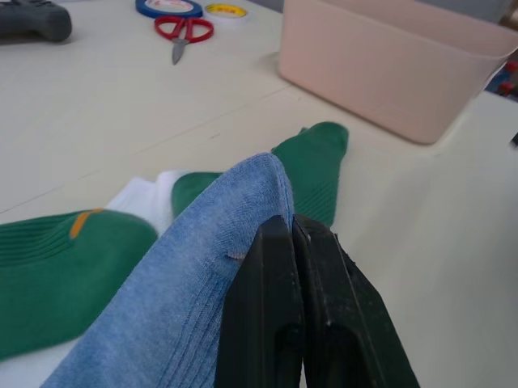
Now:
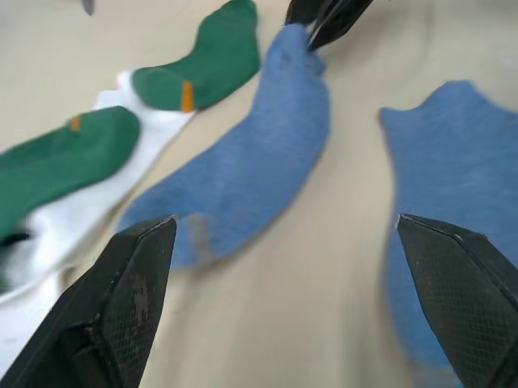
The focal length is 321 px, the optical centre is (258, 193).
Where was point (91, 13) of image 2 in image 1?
[175, 63]
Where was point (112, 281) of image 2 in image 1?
on the gripper
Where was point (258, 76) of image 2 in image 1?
hidden
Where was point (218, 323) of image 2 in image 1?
out of view
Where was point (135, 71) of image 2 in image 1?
[182, 176]
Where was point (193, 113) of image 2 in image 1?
hidden
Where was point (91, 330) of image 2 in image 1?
on the gripper
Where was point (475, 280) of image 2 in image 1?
on the gripper
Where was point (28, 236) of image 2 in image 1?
out of view
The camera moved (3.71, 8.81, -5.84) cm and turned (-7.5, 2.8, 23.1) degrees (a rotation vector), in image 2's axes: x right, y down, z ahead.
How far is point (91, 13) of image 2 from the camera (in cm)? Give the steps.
Match in image 1: (175, 63)
Lens distortion: small
Corrected for the turn = (175, 63) rotated by (7.5, -2.8, -23.1) degrees = (96, 60)
Disparity in y = 60 − 13 = 47 px
Pixels from centre = 60 − 193 = -133 px
Depth = (focal length × move down − pixels from centre × move ahead) / disparity = (321 × 8.81 − (-133) × (-5.84)) / 47 = (2828.01 − 776.72) / 47 = 2051.29 / 47 = 43.6 cm
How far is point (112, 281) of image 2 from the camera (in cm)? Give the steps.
Match in image 1: it moves with the camera, so can't triangulate
Depth by eye ≈ 6.1 cm
